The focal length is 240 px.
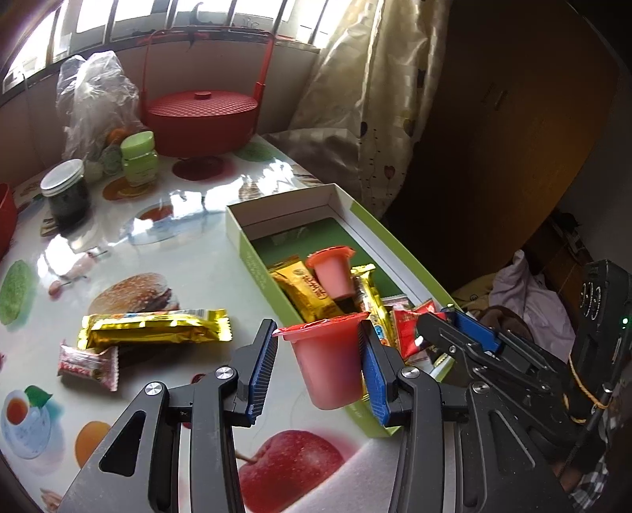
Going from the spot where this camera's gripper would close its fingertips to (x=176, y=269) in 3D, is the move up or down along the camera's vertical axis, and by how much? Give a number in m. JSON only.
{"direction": "up", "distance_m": 0.031}

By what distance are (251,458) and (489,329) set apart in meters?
0.202

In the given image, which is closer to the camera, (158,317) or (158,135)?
(158,317)

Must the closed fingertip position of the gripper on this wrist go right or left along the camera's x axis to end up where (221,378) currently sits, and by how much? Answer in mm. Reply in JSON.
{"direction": "left", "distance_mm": 33}

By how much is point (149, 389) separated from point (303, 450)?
0.422 ft

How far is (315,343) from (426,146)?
89.9 cm

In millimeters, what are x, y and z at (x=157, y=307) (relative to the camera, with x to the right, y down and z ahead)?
(-133, 36, 173)

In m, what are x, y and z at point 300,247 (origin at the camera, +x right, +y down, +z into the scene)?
(-0.014, -0.019, 0.259)

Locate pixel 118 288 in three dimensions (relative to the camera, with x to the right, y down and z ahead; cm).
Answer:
(-17.9, 2.2, 16.9)

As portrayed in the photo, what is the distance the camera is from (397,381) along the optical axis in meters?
0.075

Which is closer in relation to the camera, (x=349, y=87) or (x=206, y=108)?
(x=206, y=108)

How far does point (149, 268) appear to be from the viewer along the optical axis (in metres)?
0.193

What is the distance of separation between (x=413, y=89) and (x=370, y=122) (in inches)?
6.26

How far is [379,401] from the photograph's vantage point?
0.073m

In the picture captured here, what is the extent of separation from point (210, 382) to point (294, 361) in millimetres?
119

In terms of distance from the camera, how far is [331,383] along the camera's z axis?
101 millimetres

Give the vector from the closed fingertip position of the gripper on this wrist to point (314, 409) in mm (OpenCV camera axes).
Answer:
(1, 75, 31)

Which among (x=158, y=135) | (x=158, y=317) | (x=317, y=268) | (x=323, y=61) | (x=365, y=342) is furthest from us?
(x=323, y=61)

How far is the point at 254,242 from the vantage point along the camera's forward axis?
0.247 metres

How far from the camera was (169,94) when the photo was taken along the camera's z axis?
13.02 inches

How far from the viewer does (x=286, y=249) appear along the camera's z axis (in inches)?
9.93

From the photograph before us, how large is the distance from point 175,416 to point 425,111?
0.733 metres

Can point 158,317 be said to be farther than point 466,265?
No

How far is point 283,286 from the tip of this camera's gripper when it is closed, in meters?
0.085

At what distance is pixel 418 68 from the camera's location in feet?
1.394

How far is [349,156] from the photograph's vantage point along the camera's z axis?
588 mm

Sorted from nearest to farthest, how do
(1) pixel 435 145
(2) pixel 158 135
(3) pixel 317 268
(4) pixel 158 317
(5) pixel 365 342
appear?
(5) pixel 365 342 → (4) pixel 158 317 → (3) pixel 317 268 → (2) pixel 158 135 → (1) pixel 435 145
